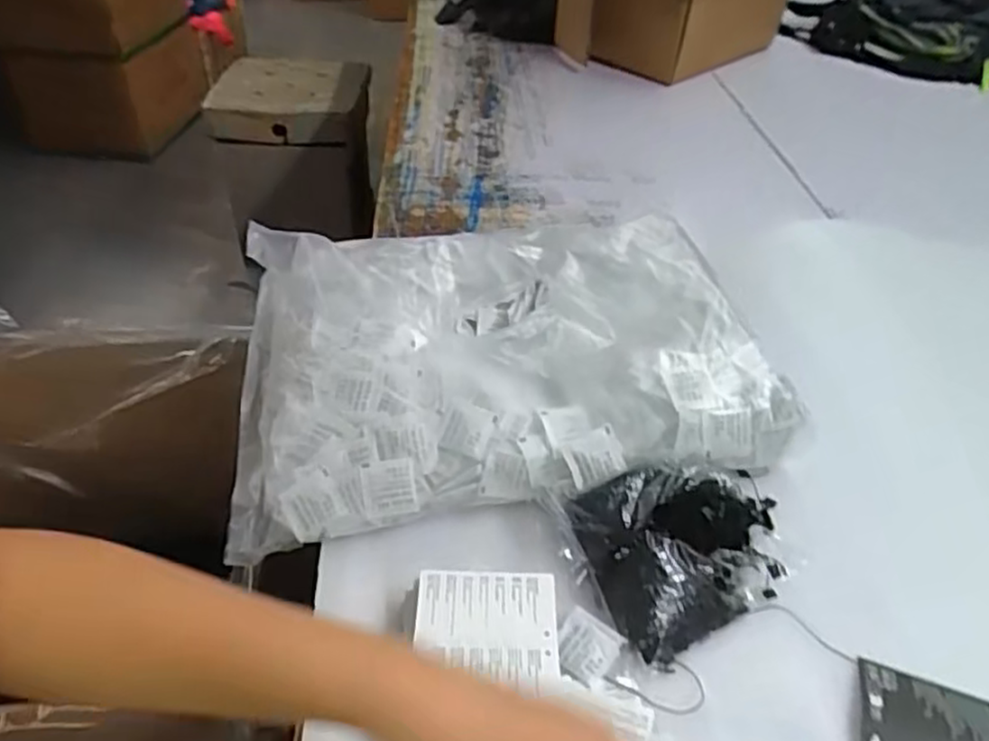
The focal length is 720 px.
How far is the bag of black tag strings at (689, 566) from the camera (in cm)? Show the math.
Endpoints: (599, 589), (775, 503)
Actual size: about 14.1 cm
Size in pixels = sqrt((775 - 599)^2 + (589 - 503)^2) = 196 px
Depth = focal length * actual size / size in pixels = 720 * 14.1 / 196 = 51.8 cm
